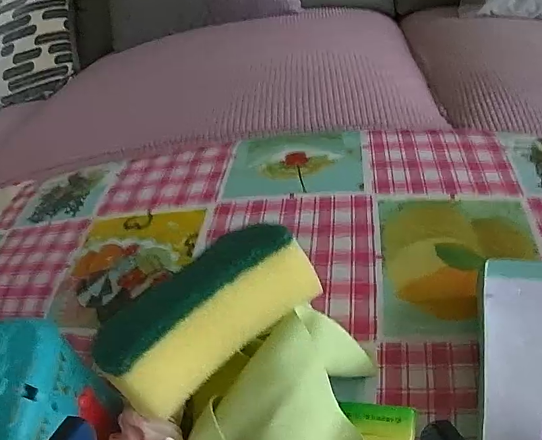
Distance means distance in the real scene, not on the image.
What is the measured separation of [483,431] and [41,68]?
104.6 centimetres

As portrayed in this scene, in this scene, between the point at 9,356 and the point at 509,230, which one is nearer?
the point at 9,356

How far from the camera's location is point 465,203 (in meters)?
0.274

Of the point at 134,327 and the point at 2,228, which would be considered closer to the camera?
the point at 134,327

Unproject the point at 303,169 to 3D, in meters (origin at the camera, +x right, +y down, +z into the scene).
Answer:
(0.027, -0.042, 0.334)

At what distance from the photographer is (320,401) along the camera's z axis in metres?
0.150

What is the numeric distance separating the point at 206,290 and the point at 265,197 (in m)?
0.175

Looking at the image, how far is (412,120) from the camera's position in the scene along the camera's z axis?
411mm

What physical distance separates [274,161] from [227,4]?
0.534 meters

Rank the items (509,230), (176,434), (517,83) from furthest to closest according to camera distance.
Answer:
(517,83)
(509,230)
(176,434)

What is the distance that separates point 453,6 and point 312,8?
29.0 cm

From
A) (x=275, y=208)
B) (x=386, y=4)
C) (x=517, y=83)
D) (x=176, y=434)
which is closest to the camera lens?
(x=176, y=434)

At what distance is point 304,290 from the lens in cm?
15.4

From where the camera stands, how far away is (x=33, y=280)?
30.6 centimetres

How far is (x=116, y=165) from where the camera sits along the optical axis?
41.3 centimetres

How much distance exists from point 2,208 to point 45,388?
0.379 meters

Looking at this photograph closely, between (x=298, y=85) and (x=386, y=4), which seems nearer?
(x=298, y=85)

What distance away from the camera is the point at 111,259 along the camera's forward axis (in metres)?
0.304

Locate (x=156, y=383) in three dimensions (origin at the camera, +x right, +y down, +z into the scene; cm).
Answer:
(-4.2, 5.8, 13.4)

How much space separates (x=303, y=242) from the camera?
0.276 metres

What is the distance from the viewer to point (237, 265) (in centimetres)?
15.3

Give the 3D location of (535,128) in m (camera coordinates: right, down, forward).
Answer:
(0.281, -0.114, 0.364)

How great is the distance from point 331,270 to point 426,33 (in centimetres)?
59.8
